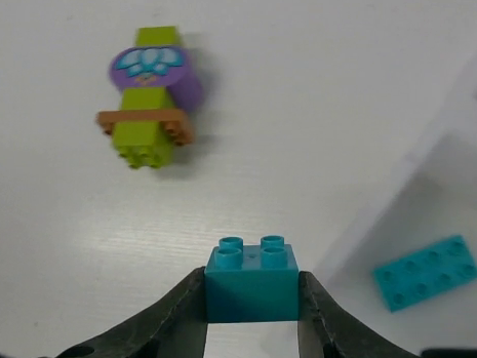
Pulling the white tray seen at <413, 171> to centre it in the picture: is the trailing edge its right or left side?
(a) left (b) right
b
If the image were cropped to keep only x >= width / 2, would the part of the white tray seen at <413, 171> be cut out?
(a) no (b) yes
a
